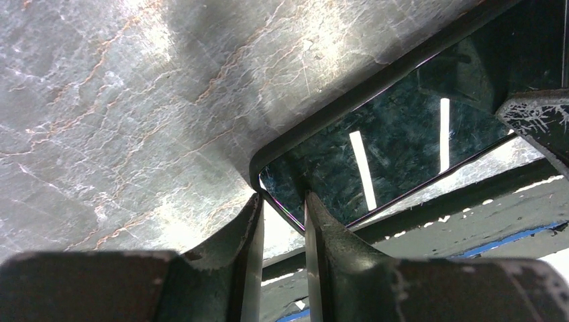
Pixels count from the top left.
1. Say which is more distant from the camera: point (248, 286) or point (535, 220).
point (535, 220)
2. Could you estimate how far point (169, 141) is from the camera? Give it in centimeters. Round it. Just the number.
13
3. Which one is less deep in the scene, point (502, 106) or point (439, 215)?
point (502, 106)
4. What distance separates point (80, 59) from the camera? Give it in centimeters. Round it. Just the number.
10
5. distance camera point (23, 139)
Give it in centimeters. Round it. Just the number.
11
6. If you stretched a string from point (439, 215) straight to point (80, 59), how long would it be? Give it in centimeters. Round it. Just the number.
22
7. Length of the straight line joining point (169, 141) and point (248, 286)? Give it in centimeters. Round it. Just the number.
7
